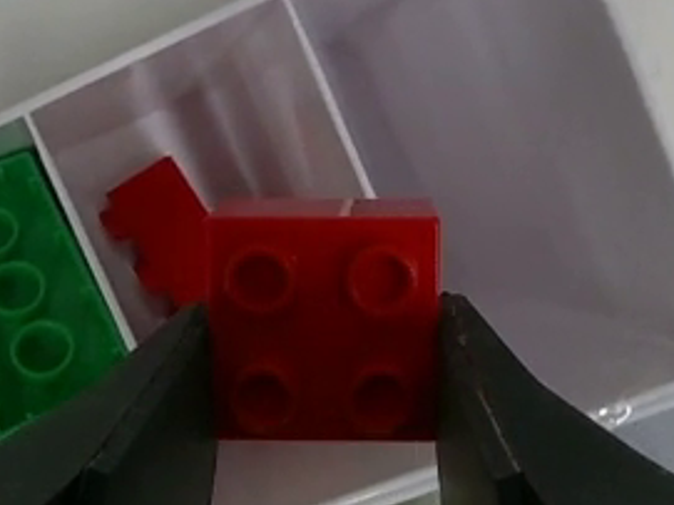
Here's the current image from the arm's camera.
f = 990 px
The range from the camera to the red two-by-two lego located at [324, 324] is 13.2 cm.
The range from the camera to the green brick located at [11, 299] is 21.8 cm.
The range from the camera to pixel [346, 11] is 23.7 cm.
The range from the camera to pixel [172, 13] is 28.1 cm.
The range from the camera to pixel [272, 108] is 22.3 cm.
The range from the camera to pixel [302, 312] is 13.2 cm.
